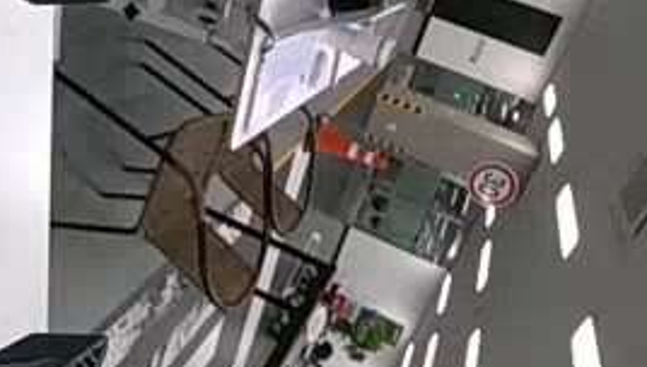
the spot at (484, 39)–the spot at (517, 346) distance (feet) = 19.3
measured distance the spot at (570, 228) to the spot at (47, 138) (feet) = 18.1
the spot at (90, 286) camera depth (feet) = 7.6
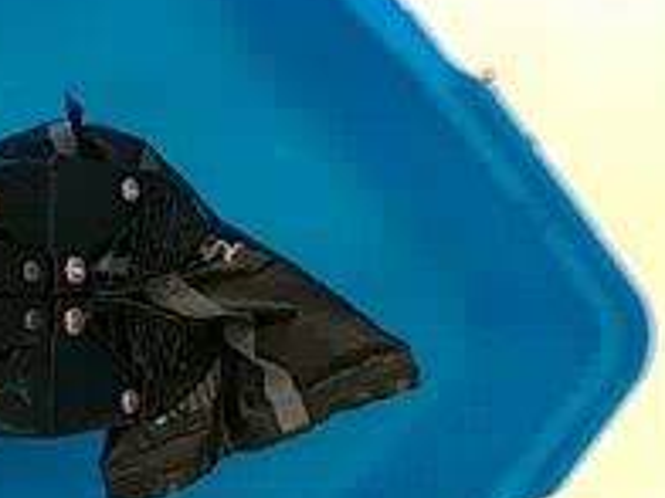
the spot at (564, 72)–the spot at (405, 442) distance (feet) = 0.6
measured distance the spot at (452, 364) to the spot at (568, 8) (feet) = 0.6
the spot at (568, 8) camera depth (feet) = 1.1
